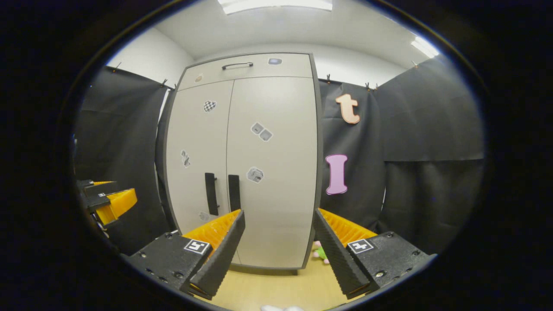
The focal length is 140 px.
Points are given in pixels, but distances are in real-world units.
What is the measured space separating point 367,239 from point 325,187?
0.91m

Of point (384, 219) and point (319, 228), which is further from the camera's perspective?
point (384, 219)

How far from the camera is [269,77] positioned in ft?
1.23

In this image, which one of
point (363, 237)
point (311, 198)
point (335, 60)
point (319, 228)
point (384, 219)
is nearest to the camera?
point (363, 237)

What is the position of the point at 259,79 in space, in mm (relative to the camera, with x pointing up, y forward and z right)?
(291, 376, -60)

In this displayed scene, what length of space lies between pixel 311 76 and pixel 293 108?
161 mm

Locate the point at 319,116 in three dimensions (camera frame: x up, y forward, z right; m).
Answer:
(0.134, 0.362, 0.120)

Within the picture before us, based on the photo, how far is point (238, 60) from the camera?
1.261 ft

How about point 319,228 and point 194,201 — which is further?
point 194,201

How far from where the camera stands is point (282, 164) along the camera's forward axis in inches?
14.47

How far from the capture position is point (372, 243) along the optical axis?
0.195 feet

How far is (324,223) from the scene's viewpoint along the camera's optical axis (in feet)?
0.36

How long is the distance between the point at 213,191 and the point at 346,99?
115.1cm

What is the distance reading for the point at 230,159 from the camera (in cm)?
37.5

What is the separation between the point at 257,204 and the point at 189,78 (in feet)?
1.96

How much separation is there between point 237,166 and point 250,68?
389 millimetres

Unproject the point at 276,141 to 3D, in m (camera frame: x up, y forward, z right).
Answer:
(0.054, 0.368, -0.003)

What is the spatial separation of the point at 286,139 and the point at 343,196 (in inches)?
32.18

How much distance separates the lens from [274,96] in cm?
37.1

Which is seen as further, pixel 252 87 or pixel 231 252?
pixel 252 87

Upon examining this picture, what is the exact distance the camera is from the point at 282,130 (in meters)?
0.37

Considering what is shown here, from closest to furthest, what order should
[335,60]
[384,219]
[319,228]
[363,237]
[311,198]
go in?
[363,237] < [319,228] < [311,198] < [384,219] < [335,60]

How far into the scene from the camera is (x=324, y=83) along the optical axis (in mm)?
963
